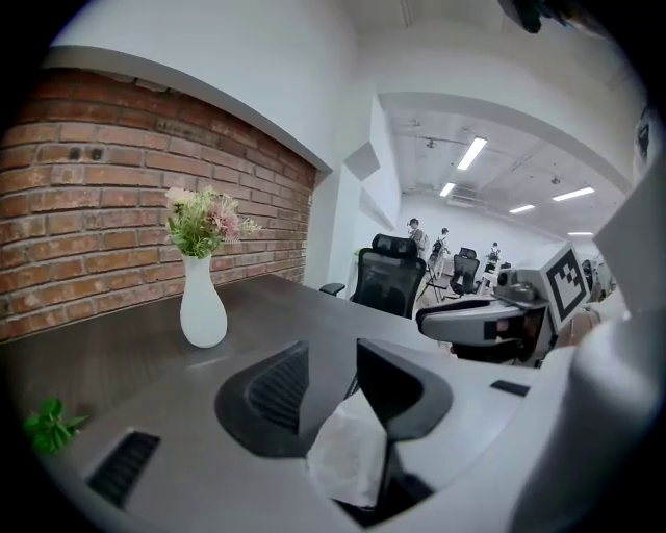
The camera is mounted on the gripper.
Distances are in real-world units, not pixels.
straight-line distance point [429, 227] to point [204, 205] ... 538.4 centimetres.
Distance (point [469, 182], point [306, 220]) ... 510.5 centimetres.
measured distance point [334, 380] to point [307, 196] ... 99.3 centimetres.
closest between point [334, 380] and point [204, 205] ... Point [204, 205].
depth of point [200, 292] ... 25.8 centimetres.
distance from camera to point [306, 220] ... 102.2 centimetres.
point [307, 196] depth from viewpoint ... 96.6 centimetres.
